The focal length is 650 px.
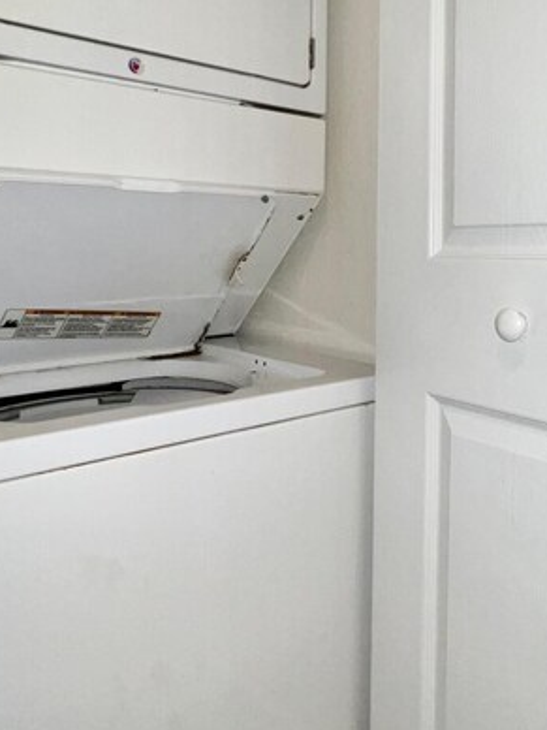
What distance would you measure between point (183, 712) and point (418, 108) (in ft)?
3.45

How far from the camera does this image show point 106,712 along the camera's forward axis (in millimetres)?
1046

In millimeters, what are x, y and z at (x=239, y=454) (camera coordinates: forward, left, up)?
(1118, 46, -132)

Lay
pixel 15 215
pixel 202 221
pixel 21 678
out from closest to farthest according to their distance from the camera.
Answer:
pixel 21 678 → pixel 15 215 → pixel 202 221

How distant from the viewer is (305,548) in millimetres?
1251

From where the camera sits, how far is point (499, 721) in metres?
1.11

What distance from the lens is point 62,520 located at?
37.8 inches

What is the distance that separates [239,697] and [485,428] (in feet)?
1.98

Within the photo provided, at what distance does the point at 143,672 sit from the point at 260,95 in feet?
3.40

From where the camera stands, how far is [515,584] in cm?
104

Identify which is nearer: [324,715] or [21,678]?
[21,678]

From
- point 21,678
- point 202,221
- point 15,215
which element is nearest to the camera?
point 21,678

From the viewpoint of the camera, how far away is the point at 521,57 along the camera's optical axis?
2.97 ft

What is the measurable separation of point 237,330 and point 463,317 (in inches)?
34.2

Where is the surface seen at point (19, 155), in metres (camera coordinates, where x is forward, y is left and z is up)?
(1.08, 0.41, 0.35)

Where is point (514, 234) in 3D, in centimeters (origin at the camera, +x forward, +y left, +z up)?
(96, -38, 21)

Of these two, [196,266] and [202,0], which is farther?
[196,266]

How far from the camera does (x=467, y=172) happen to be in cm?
103

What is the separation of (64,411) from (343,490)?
637mm

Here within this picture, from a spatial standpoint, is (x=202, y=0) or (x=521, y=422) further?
(x=202, y=0)

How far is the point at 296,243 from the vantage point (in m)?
1.63

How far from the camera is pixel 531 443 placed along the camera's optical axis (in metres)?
0.99

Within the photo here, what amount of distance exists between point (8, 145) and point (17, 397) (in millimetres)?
568
